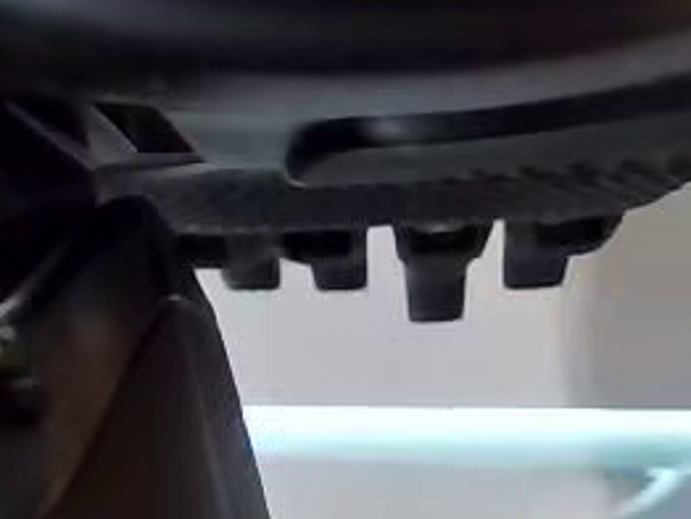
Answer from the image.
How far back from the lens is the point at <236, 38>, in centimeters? 5.8
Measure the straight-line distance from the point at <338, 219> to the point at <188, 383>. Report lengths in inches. 1.0
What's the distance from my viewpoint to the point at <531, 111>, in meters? 0.066
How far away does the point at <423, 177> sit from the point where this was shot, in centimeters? 7.7
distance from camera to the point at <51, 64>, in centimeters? 5.8
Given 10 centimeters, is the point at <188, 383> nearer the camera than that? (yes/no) yes
